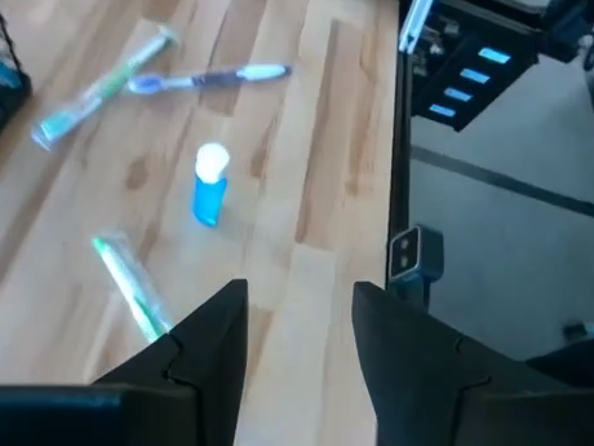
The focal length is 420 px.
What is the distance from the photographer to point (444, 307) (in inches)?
57.83

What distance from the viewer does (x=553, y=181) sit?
1.959m

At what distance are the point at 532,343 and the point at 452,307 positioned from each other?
31.8cm

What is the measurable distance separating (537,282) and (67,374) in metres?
1.743

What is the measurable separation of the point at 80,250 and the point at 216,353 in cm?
31.0

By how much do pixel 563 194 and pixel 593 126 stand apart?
59.8 centimetres

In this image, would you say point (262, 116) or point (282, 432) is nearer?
point (282, 432)

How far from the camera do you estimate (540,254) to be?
1.727 metres

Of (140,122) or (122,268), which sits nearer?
(122,268)

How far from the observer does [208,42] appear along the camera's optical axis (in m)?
0.474

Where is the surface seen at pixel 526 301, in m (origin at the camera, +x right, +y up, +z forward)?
(0.833, -0.289, 1.594)

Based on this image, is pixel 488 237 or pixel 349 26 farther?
pixel 488 237

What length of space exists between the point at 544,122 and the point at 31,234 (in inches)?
92.92

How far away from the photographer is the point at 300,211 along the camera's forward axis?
412mm

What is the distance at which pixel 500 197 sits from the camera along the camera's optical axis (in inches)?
71.02

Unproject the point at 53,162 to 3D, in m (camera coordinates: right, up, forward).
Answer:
(-0.217, 0.054, 0.354)

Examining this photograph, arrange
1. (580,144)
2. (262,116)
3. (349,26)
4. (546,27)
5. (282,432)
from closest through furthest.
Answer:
(282,432) < (262,116) < (349,26) < (546,27) < (580,144)

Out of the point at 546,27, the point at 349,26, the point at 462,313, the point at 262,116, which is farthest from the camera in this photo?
the point at 462,313

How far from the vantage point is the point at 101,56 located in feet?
1.377

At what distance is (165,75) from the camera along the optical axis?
43.5 cm

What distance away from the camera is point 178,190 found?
1.249 feet

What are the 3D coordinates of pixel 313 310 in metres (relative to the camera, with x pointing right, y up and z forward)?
(0.013, -0.077, 0.370)

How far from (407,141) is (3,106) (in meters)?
0.416
